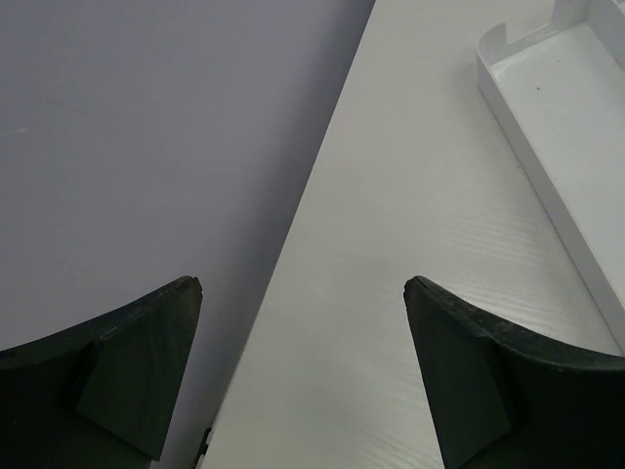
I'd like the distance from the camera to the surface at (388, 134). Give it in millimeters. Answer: 299 millimetres
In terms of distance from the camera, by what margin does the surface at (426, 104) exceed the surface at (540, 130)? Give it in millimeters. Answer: 45 millimetres
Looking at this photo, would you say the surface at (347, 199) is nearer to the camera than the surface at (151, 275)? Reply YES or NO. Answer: NO
